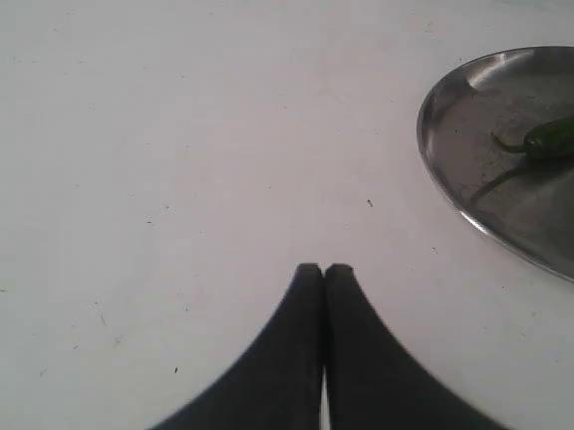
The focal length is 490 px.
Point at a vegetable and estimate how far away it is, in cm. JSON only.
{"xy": [570, 129], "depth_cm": 32.8}
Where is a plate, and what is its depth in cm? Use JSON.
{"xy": [498, 206], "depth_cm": 30.4}
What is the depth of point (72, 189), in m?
0.33
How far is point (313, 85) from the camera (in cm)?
42.5
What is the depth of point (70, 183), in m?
0.34
